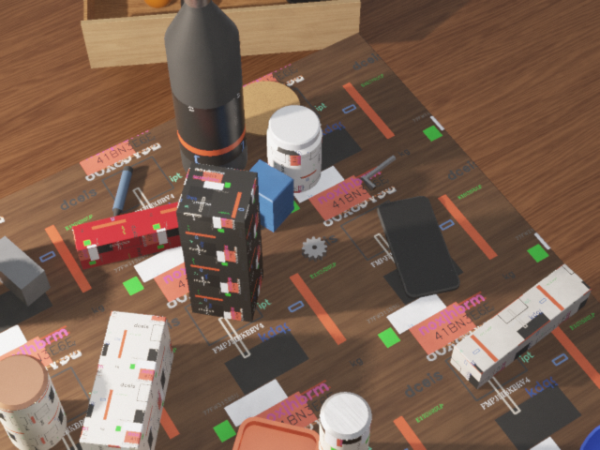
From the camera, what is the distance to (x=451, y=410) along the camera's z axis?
130.4 centimetres

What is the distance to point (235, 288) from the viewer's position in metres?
1.307

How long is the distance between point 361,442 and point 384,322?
0.766 feet

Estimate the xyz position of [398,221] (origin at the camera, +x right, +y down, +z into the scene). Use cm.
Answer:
(12.7, -0.4, 144.1)

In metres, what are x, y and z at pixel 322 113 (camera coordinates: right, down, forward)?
(0.032, -0.153, 1.552)

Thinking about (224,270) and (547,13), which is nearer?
(224,270)

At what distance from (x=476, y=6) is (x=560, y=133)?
45.8cm

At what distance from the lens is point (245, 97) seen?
5.129 ft

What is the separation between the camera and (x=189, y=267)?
4.225ft

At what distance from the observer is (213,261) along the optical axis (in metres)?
1.266

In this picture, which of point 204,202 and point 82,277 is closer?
point 204,202

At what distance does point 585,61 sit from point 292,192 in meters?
1.641

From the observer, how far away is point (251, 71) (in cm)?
282.8

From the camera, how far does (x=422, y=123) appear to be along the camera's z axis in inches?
60.73

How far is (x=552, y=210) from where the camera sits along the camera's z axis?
258.9 centimetres

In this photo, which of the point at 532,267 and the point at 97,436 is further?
the point at 532,267

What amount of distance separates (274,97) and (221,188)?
14.97 inches
